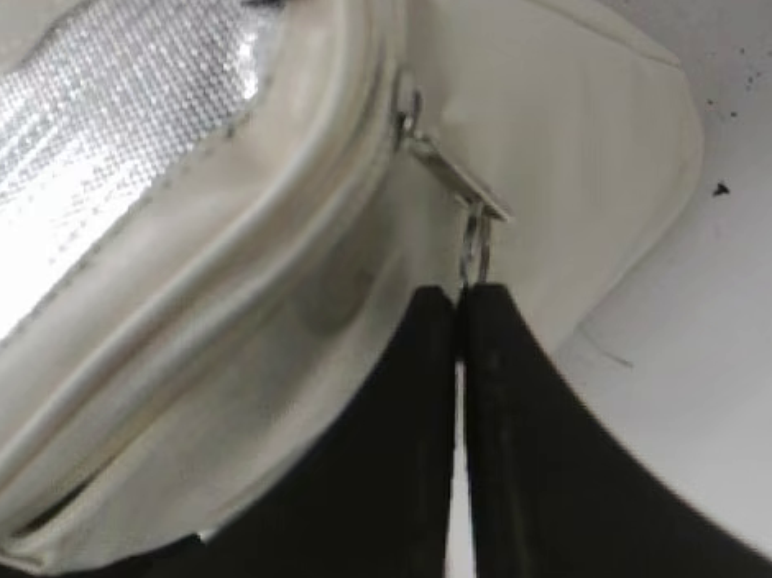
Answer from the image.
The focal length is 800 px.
- In the tool frame, what is the left/right and up/down move toward the bag near (217, 143)? Use a full sentence.
- You point straight at the bag near (217, 143) after moving 34 mm to the left and 33 mm up.
- What's the distance to the bag near (217, 143) from the camera position? Use a full sentence.
- From where the picture was taken, the bag near (217, 143) is about 111 mm away.
